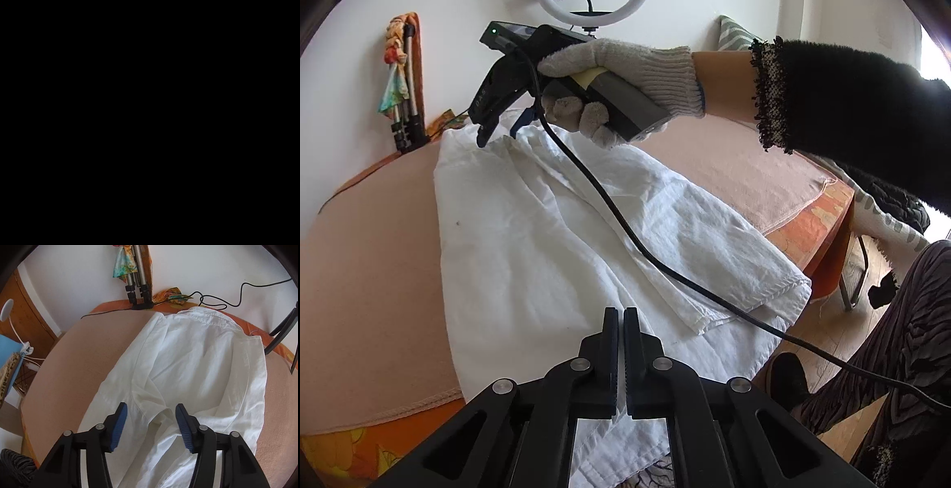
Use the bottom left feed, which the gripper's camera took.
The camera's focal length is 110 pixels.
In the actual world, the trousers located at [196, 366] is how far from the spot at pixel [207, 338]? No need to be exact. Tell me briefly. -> About 7 centimetres, straight-line.
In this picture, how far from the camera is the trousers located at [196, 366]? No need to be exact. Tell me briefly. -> I'd estimate 16 centimetres.
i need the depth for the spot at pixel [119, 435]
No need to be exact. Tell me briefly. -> It's roughly 8 centimetres from the lens.
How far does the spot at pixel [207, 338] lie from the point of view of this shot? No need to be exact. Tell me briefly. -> Maybe 18 centimetres.
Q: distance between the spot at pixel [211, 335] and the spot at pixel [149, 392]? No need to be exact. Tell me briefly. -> That's roughly 15 centimetres.
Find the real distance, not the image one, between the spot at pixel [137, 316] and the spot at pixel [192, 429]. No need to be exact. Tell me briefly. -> Straight line: 29 centimetres.
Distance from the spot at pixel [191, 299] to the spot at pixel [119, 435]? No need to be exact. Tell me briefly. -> Somewhere around 36 centimetres.
